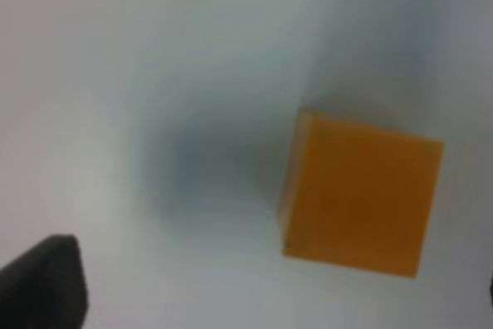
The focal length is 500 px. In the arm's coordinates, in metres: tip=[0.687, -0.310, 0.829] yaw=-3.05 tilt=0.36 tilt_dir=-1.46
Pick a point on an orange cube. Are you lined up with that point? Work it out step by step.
Orange cube: pixel (362, 197)
Going straight down, the gripper lands at: (268, 203)
Error right in the image: about 0.025 m
Error up in the image: about 0.010 m
Image right, in the arm's axes = (cos(yaw), sin(yaw)) = (cos(-3.05), sin(-3.05)) = (-0.996, -0.091)
Image up, in the arm's axes = (-sin(yaw), cos(yaw)) = (0.091, -0.996)
Move = error right * image right + error up * image up = 0.025 * (-0.996, -0.091) + 0.010 * (0.091, -0.996) = (-0.024, -0.012) m
New position = tip + move = (0.687, -0.310) + (-0.024, -0.012) = (0.663, -0.322) m
Distance to move = sqrt((-0.024)^2 + (-0.012)^2) = 0.027 m
Lined up (within 0.02 m)? 0.027 >= 0.02, so no
